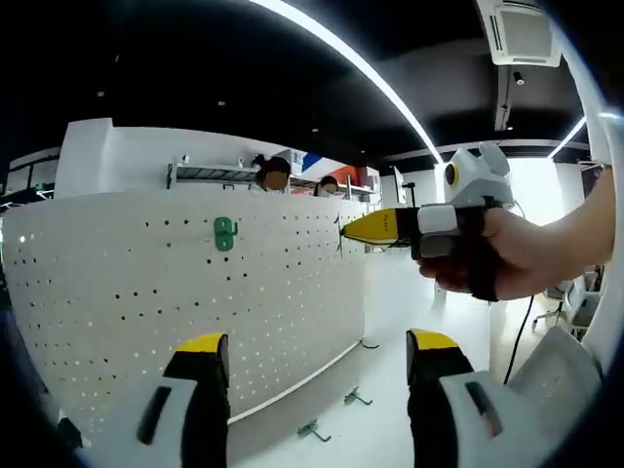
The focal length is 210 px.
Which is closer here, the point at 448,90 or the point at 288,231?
the point at 288,231

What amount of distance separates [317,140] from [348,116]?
831 mm

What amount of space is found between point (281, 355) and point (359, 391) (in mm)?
172

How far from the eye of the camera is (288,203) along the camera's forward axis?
12.91 inches

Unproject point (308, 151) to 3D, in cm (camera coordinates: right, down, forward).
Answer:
(-13.5, -171.8, 385.0)

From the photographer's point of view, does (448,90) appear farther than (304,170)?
No

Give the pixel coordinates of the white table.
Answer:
[390,434]

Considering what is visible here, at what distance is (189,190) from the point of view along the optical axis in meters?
0.213

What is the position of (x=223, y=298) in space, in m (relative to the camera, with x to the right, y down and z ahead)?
(-0.122, 0.080, 0.247)

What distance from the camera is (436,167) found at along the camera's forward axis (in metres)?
4.625

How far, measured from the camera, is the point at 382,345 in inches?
18.45

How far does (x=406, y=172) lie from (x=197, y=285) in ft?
19.923

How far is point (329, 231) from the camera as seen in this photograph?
0.404 meters

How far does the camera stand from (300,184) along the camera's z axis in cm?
321.9

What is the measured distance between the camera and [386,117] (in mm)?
3005

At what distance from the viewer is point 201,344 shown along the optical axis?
81 mm

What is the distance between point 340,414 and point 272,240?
0.322m
